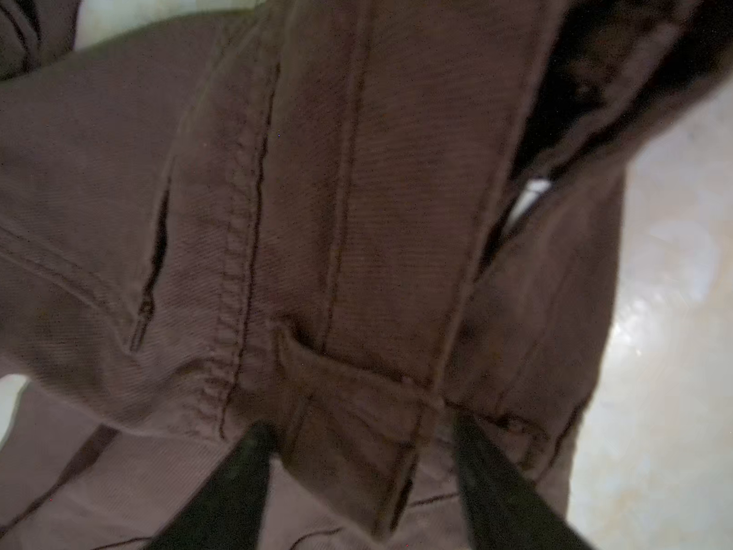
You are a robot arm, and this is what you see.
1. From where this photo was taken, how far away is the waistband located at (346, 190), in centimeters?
7.4 cm
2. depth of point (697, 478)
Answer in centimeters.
11.0 cm
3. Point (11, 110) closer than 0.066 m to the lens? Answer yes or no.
No
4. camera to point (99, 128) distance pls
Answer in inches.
4.3 in
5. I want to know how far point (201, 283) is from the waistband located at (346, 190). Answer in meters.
0.053 m
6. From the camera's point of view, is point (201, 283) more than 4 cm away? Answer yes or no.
Yes
